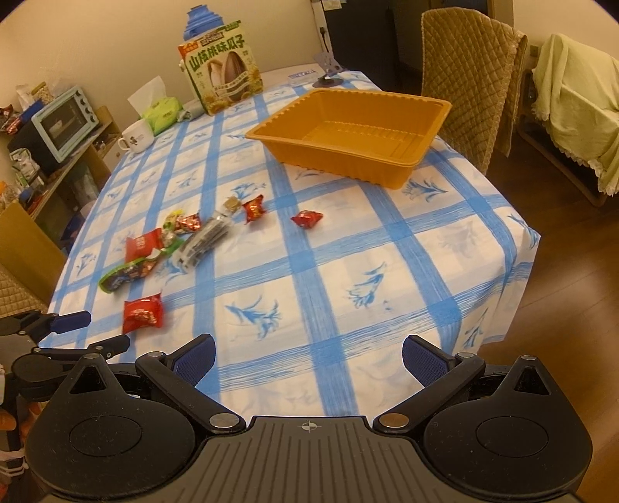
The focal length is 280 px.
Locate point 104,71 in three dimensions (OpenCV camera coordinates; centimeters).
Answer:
(-108.5, -104.2, 97.4)

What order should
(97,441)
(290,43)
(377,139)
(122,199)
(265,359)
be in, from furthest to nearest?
1. (290,43)
2. (122,199)
3. (377,139)
4. (265,359)
5. (97,441)

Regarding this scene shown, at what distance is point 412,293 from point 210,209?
318 millimetres

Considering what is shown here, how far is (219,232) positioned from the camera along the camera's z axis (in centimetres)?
36.1

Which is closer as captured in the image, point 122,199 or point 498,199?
point 498,199

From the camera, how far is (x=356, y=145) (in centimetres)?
44.5

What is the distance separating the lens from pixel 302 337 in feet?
0.876

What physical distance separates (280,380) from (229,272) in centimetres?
14.9

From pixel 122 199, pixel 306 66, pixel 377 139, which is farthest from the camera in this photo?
pixel 306 66

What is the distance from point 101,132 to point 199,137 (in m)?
1.039

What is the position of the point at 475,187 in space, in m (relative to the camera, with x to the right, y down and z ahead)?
(0.223, -0.107, 0.332)

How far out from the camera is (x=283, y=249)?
34.0 centimetres

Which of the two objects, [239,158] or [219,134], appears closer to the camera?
[239,158]

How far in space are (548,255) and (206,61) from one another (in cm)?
155.8

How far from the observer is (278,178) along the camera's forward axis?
0.430m

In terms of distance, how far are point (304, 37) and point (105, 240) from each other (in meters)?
1.324

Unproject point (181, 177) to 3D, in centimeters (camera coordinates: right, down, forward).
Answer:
(-25.7, -18.3, 52.5)

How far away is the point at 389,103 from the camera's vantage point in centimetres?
42.7

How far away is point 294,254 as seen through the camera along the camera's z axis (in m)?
0.331

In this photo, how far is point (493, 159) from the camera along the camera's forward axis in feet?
4.844

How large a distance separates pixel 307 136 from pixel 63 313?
0.556 metres

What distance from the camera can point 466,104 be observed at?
73.7 centimetres
